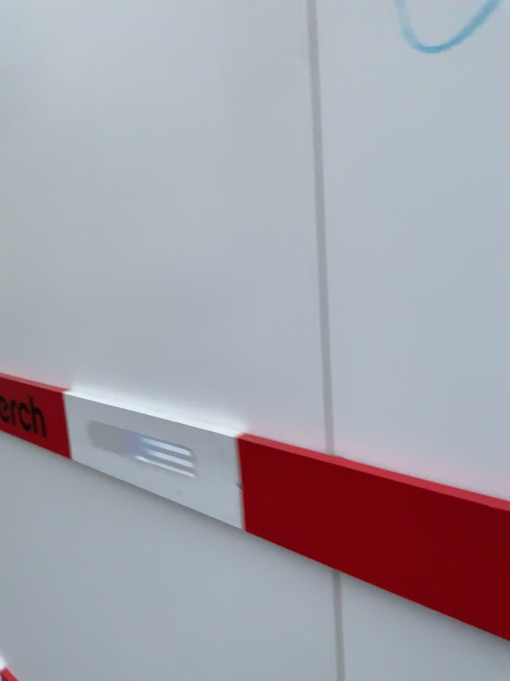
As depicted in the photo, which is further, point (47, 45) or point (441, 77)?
point (47, 45)

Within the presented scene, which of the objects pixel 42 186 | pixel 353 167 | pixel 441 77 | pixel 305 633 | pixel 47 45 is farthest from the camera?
pixel 42 186

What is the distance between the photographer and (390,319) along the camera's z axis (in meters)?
0.64

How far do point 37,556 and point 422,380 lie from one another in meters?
1.26

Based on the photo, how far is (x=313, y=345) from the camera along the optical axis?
72 centimetres

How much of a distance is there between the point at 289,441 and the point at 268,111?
1.41 feet

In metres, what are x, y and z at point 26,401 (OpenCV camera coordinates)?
(-0.53, 0.16, 1.32)

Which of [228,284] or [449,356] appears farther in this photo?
[228,284]

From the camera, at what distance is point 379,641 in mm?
726

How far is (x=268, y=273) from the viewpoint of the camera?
2.48 feet

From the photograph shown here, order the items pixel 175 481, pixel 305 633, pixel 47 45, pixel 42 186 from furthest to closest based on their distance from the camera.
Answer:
pixel 42 186 → pixel 47 45 → pixel 175 481 → pixel 305 633

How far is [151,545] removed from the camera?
42.2 inches

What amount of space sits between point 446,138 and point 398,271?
14 centimetres

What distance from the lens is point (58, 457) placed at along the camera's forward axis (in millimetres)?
1275

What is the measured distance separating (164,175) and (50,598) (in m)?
1.16

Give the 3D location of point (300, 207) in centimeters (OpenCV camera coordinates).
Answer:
(6, -15, 70)

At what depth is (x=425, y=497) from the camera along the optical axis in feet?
2.02

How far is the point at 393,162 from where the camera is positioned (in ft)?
1.99

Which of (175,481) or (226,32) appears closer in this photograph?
(226,32)

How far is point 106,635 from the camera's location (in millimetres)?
1268

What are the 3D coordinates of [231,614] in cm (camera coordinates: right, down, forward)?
(-4, 46, 93)

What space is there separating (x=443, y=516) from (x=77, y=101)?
892 mm

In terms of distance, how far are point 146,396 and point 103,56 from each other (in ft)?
1.88
